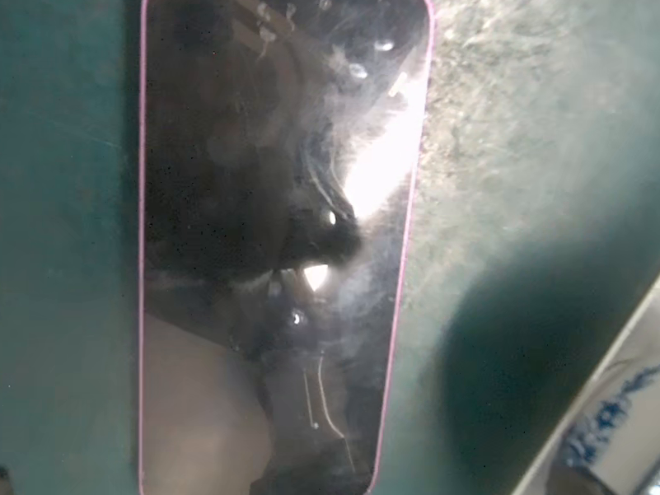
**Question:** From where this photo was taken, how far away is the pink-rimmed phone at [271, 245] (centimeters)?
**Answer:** 14.9 centimeters.

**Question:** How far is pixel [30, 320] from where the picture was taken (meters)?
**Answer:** 0.145 meters.

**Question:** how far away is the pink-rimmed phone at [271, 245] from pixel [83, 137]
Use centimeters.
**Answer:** 5.5 centimeters.

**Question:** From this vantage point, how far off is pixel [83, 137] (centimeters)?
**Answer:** 13.5 centimeters.

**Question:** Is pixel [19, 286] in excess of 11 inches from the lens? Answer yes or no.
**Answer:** No.

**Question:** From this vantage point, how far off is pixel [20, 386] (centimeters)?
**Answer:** 15.0 centimeters.

